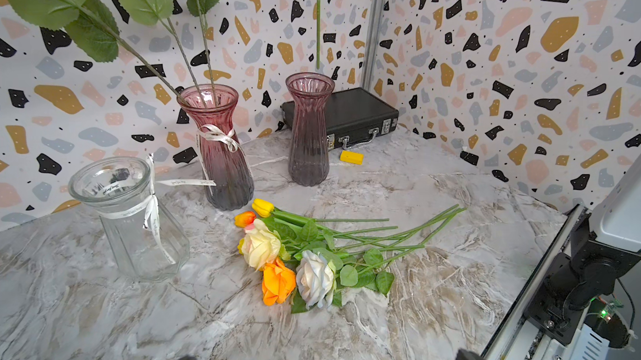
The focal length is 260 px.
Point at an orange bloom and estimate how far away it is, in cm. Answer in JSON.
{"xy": [278, 284], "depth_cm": 42.1}
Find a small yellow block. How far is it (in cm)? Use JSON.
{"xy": [349, 156], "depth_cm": 70.4}
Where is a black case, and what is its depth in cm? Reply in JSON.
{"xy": [359, 117], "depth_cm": 74.3}
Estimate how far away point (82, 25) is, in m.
0.319
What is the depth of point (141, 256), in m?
0.397
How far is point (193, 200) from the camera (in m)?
0.579
